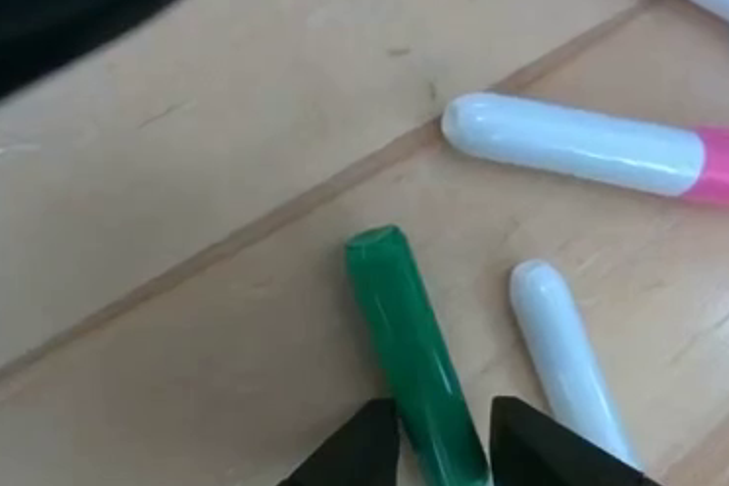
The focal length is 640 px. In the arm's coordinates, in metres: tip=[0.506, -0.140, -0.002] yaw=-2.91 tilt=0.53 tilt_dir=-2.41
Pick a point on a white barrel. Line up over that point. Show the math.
White barrel: pixel (563, 361)
Where the gripper would land: (449, 430)
Error right in the image ≈ 0.019 m
Error up in the image ≈ 0.012 m
Image right, in the arm's axes = (cos(yaw), sin(yaw)) = (cos(-2.91), sin(-2.91)) = (-0.973, -0.230)
Image up, in the arm's axes = (-sin(yaw), cos(yaw)) = (0.230, -0.973)
Move = error right × image right + error up × image up = 0.019 × (-0.973, -0.230) + 0.012 × (0.230, -0.973) = (-0.016, -0.016) m
Goal = tip + move = (0.506, -0.140) + (-0.016, -0.016) = (0.490, -0.156) m
Distance to move = √((-0.016)² + (-0.016)²) = 0.023 m
Lined up to begin with (within 0.02 m)? 0.023 ≥ 0.02, so no
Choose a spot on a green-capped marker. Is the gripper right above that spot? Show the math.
Green-capped marker: pixel (416, 353)
Where the gripper would land: (449, 430)
Error right in the image ≈ -0.010 m
Error up in the image ≈ 0.015 m
Image right, in the arm's axes = (cos(yaw), sin(yaw)) = (cos(-2.91), sin(-2.91)) = (-0.973, -0.230)
Image up, in the arm's axes = (-sin(yaw), cos(yaw)) = (0.230, -0.973)
Move = error right × image right + error up × image up = -0.010 × (-0.973, -0.230) + 0.015 × (0.230, -0.973) = (0.013, -0.012) m
Goal = tip + move = (0.506, -0.140) + (0.013, -0.012) = (0.519, -0.152) m
Distance to move = √(0.013² + (-0.012)²) = 0.018 m
Lined up (within 0.02 m)? 0.018 < 0.02, so yes
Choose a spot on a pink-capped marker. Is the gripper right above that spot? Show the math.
Pink-capped marker: pixel (633, 151)
Where the gripper would land: (449, 430)
Error right in the image ≈ 0.032 m
Error up in the image ≈ 0.048 m
Image right, in the arm's axes = (cos(yaw), sin(yaw)) = (cos(-2.91), sin(-2.91)) = (-0.973, -0.230)
Image up, in the arm's axes = (-sin(yaw), cos(yaw)) = (0.230, -0.973)
Move = error right × image right + error up × image up = 0.032 × (-0.973, -0.230) + 0.048 × (0.230, -0.973) = (-0.020, -0.054) m
Goal = tip + move = (0.506, -0.140) + (-0.020, -0.054) = (0.486, -0.194) m
Distance to move = √((-0.020)² + (-0.054)²) = 0.058 m
Lined up (within 0.02 m)? 0.058 ≥ 0.02, so no
